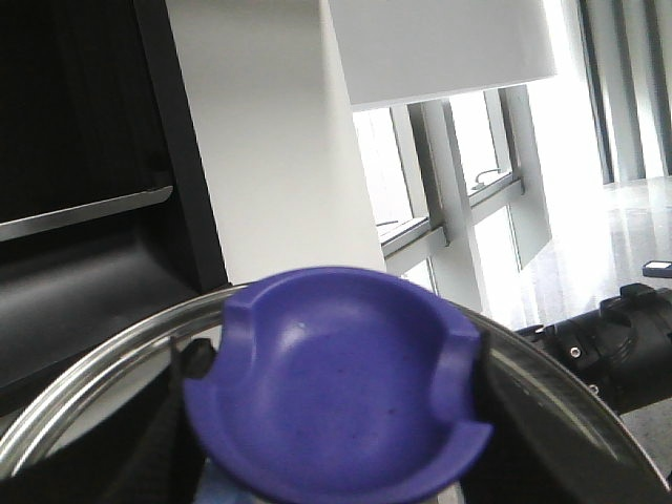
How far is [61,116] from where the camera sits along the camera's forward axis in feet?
1.446

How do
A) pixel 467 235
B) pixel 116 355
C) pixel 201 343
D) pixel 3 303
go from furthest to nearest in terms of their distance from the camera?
pixel 467 235 > pixel 3 303 > pixel 116 355 > pixel 201 343

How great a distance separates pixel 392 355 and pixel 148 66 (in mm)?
409

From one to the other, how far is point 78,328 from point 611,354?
37.8 centimetres

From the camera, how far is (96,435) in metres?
0.072

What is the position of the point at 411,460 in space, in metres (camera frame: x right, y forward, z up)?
(0.014, 0.098, -0.043)

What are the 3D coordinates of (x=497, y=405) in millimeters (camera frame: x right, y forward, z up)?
(33, 106, -36)

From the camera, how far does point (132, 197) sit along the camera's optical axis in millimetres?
438

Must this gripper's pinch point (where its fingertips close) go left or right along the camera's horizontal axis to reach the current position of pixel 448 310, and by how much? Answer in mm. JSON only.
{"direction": "right", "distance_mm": 26}

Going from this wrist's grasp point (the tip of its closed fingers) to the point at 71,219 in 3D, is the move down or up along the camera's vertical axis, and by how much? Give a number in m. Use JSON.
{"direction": "up", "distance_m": 0.041}

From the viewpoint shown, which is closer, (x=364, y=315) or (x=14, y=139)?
(x=364, y=315)

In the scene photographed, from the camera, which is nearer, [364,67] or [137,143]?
[137,143]

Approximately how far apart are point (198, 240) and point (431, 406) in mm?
411

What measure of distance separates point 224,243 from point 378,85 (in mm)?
646

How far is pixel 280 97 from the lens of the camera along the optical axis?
0.695 meters

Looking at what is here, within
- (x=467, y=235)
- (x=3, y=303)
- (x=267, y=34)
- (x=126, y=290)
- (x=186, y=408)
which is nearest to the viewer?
(x=186, y=408)

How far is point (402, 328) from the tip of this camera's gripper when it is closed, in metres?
0.019

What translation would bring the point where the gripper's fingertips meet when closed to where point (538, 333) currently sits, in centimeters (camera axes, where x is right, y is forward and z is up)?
(11.6, 18.3, -2.6)

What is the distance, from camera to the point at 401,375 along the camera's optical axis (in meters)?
0.112

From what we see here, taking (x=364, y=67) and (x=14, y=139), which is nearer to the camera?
(x=14, y=139)

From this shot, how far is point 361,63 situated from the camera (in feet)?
3.497

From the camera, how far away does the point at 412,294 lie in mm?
121

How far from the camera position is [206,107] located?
59.5 cm

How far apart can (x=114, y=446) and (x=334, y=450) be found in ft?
0.132

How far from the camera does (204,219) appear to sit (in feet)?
1.616

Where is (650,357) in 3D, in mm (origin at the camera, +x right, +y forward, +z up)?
(160, 267, -65)

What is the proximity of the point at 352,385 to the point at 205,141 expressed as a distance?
1.709ft
